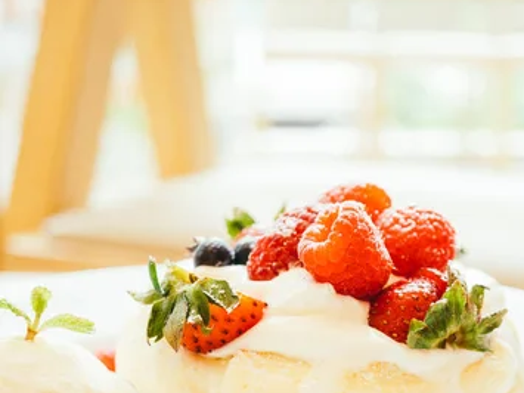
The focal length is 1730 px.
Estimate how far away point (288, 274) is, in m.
0.496
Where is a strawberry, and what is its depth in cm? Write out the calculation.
Position in the image: (197, 311)
Opposite edges: (132, 296), (259, 321)
Apparent size = sqrt((259 - 132)**2 + (321 - 296)**2) = 129 px
True size ~ 3.6 cm
Depth = focal length * true size / apparent size = 1730 * 3.6 / 129 = 48.3 cm
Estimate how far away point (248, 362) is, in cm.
47.6
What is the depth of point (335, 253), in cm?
47.9
